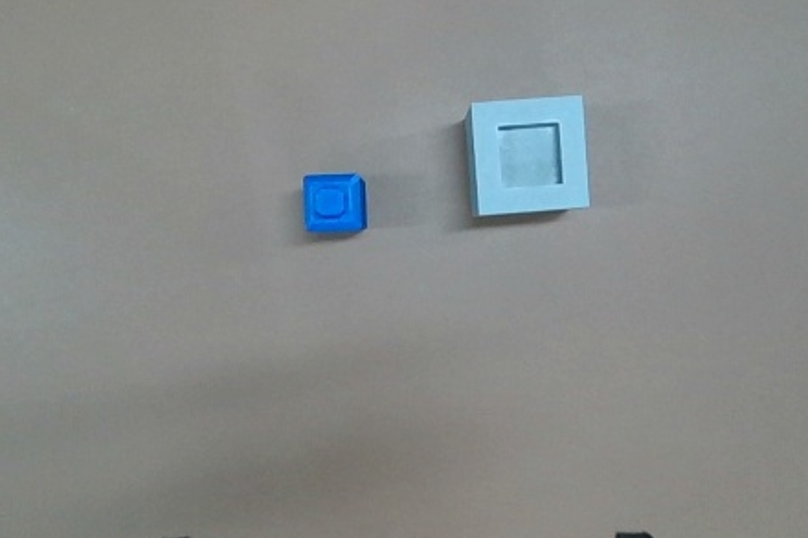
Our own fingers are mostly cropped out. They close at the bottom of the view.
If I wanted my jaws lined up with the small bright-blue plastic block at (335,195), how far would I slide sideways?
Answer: left by 9.0 centimetres
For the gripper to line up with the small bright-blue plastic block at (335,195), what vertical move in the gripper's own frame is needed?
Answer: up by 7.3 centimetres
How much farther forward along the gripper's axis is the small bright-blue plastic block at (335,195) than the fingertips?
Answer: 42.8 centimetres
